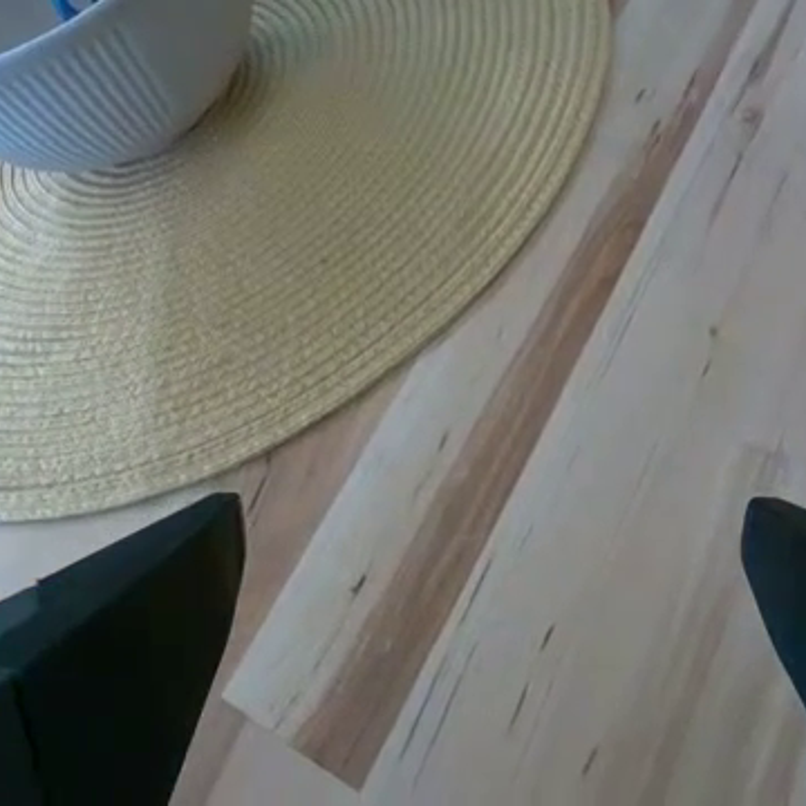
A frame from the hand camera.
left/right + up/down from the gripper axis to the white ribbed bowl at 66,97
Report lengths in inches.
Left 5.3 in; up 2.8 in

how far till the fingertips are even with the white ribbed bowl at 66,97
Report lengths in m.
0.161 m

